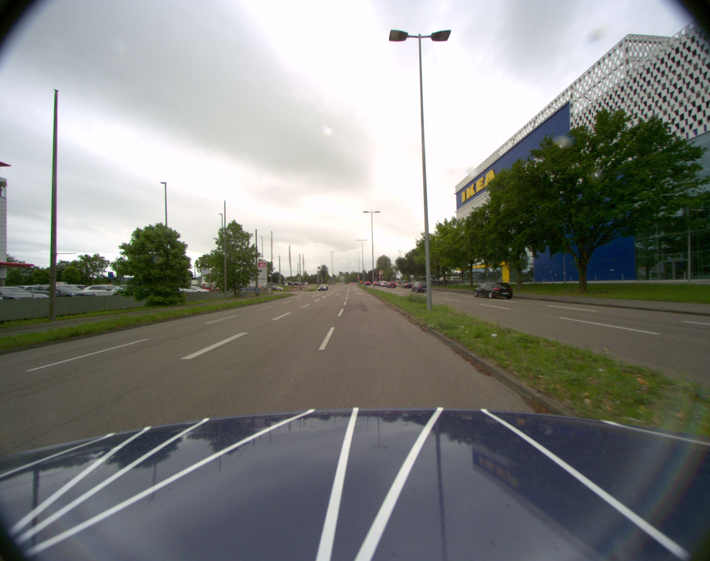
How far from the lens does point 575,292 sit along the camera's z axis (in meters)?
23.5

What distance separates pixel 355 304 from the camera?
18637 millimetres

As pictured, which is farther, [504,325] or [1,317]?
[1,317]

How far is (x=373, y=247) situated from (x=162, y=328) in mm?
30143

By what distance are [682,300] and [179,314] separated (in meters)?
28.1

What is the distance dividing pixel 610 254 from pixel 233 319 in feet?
157

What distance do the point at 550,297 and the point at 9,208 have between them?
9833 cm

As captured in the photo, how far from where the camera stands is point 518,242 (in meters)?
27.1

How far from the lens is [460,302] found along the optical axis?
1788cm

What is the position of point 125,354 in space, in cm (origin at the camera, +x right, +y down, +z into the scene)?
(-632, 193, 682)

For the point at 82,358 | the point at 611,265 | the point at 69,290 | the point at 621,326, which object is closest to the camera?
the point at 82,358

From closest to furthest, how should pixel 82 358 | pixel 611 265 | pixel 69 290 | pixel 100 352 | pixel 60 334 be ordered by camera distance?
1. pixel 82 358
2. pixel 100 352
3. pixel 60 334
4. pixel 69 290
5. pixel 611 265

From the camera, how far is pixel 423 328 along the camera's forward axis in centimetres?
790

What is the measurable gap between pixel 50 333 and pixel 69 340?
283 centimetres

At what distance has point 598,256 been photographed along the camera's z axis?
121 feet

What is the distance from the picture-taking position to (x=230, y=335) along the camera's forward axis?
8.80 m

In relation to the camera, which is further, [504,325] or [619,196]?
[619,196]

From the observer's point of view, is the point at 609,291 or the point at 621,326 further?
the point at 609,291

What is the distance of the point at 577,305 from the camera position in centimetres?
1646

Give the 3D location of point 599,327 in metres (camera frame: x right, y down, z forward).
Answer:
(7.89, 1.42, 8.09)

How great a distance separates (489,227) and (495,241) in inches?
231

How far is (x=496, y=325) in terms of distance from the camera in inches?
335

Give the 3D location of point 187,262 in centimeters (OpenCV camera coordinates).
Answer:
(-1331, -164, 1969)
